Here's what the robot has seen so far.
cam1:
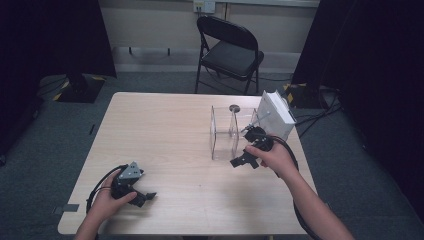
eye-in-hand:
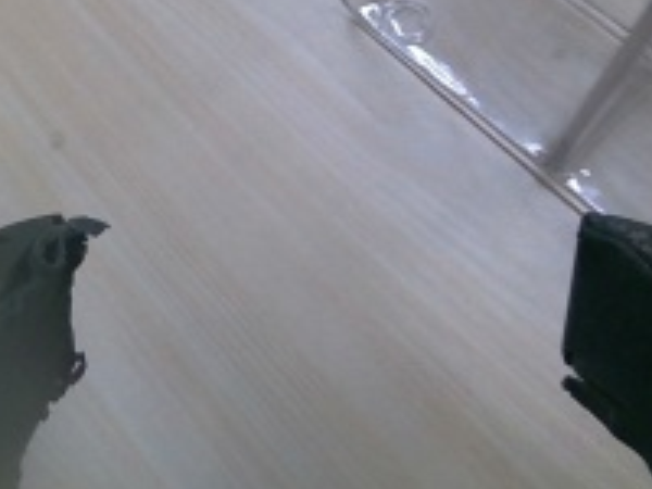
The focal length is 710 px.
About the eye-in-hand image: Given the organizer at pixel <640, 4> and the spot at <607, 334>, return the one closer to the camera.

The spot at <607, 334>.

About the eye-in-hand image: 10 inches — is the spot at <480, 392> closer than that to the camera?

Yes.

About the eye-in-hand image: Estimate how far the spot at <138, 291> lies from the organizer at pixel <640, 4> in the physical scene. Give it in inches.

6.8 inches.

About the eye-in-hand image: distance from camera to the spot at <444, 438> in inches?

8.0 inches.

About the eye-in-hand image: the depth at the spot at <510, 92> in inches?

8.3 inches.

